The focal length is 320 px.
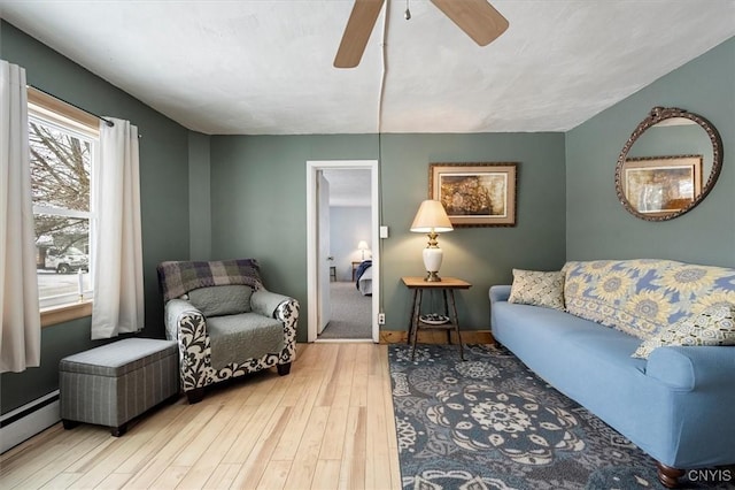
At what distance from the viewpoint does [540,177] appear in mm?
3398

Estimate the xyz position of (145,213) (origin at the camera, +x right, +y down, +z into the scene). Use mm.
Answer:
(-1897, -270, 2691)

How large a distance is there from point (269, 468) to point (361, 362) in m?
1.40

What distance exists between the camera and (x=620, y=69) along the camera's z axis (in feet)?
7.10

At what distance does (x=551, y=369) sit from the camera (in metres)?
2.12

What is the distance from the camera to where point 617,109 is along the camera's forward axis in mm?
2699

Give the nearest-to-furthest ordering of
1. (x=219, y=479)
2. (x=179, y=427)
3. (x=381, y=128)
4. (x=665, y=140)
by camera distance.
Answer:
1. (x=219, y=479)
2. (x=179, y=427)
3. (x=665, y=140)
4. (x=381, y=128)

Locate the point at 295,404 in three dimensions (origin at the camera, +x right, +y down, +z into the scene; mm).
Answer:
(-489, 1084, 2148)

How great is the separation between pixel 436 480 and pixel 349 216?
782cm

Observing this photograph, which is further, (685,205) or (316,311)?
(316,311)

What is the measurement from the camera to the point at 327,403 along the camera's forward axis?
7.07 ft

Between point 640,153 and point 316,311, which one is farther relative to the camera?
point 316,311

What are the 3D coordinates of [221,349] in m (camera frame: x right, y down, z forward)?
(-1.04, 0.74, 2.23)

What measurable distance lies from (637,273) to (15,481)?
371 cm

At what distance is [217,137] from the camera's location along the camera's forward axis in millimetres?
3406

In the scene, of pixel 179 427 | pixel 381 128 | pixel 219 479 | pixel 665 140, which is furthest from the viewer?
pixel 381 128

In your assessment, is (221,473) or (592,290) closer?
(221,473)

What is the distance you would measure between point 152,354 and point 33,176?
4.24ft

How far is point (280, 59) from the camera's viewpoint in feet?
6.62

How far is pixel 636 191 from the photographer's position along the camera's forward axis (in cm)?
249

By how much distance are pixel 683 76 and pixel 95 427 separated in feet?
14.3

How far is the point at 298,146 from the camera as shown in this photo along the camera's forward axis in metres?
3.41

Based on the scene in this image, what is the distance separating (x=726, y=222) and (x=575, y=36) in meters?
1.44
